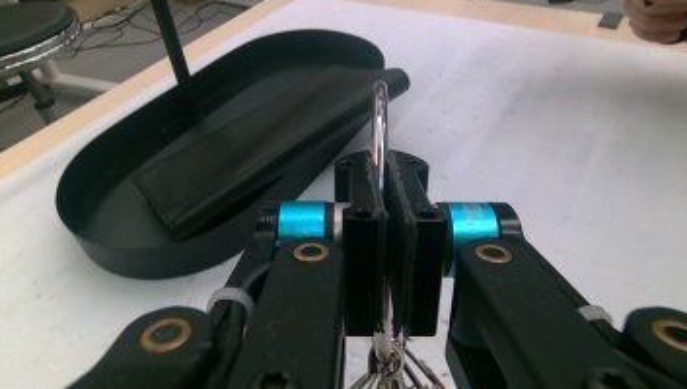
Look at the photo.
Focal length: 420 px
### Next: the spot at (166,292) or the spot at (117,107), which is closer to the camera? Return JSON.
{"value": "spot at (166,292)"}

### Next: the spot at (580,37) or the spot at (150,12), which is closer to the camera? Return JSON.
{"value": "spot at (580,37)"}

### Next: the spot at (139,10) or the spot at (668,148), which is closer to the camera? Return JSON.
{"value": "spot at (668,148)"}

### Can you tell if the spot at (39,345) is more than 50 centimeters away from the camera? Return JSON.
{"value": false}

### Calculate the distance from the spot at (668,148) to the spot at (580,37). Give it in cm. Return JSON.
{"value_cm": 18.5}

